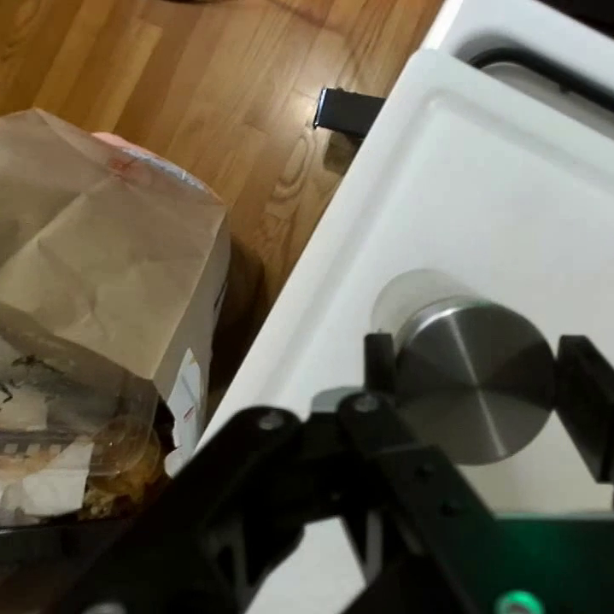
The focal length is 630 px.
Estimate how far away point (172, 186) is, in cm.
66.7
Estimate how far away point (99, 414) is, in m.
0.488
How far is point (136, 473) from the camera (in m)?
0.481
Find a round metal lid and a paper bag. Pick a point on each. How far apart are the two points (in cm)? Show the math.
Round metal lid: at (479, 385), depth: about 16.4 cm
Paper bag: at (90, 257), depth: about 43.6 cm
Gap in the image plane: about 22.6 cm
Depth gap = 43.6 - 16.4 = 27.2 cm
Total distance = sqrt(gap in the image plane^2 + depth gap^2) = sqrt(22.6^2 + 27.2^2) = 35.4 cm
